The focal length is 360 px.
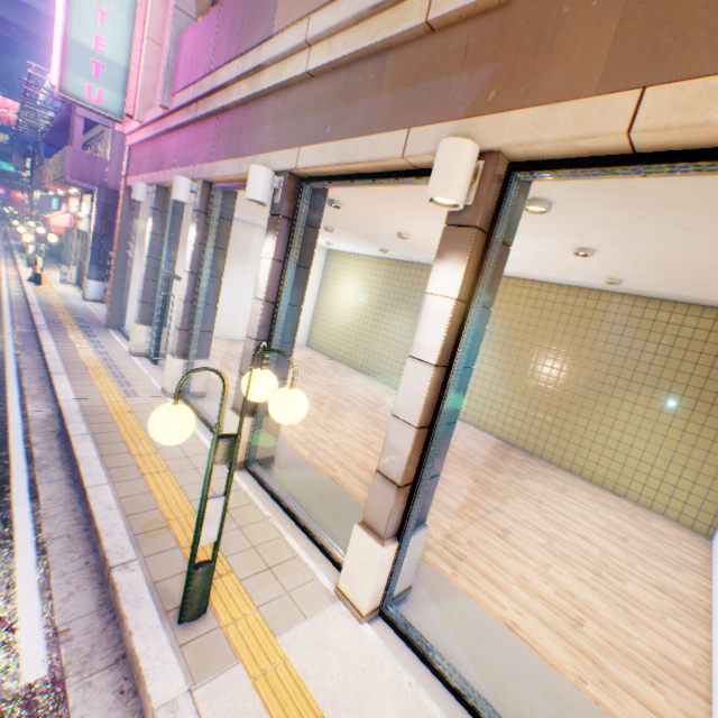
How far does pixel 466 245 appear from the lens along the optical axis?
2.85 m

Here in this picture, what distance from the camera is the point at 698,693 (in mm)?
3566

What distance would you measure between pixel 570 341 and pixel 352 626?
27.0 ft

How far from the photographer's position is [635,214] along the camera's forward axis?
361 centimetres

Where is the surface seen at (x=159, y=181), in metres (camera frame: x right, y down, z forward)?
(-4.59, -4.10, 8.27)

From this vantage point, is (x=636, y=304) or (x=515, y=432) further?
(x=515, y=432)

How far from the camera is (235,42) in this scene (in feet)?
17.6

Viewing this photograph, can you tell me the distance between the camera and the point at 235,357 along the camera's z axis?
11586 mm

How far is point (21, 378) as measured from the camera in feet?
22.9

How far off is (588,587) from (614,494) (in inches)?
173

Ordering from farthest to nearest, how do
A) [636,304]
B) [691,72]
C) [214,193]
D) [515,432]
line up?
1. [515,432]
2. [636,304]
3. [214,193]
4. [691,72]

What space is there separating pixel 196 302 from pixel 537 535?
7.30 meters

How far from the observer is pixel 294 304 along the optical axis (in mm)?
5297

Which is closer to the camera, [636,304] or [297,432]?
[297,432]

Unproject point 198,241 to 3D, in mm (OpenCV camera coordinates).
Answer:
(-3058, -2227, 6820)

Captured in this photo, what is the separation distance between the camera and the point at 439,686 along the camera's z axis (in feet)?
9.87

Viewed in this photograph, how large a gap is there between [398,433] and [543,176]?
2.35m

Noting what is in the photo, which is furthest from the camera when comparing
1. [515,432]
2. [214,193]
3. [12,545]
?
[515,432]

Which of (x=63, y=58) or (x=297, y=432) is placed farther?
(x=63, y=58)

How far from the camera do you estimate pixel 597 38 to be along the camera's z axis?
2.25 m

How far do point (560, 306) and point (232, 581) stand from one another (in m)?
9.15

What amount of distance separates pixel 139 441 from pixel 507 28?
642 cm

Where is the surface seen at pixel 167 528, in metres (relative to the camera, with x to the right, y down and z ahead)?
(-2.09, 1.86, 3.93)
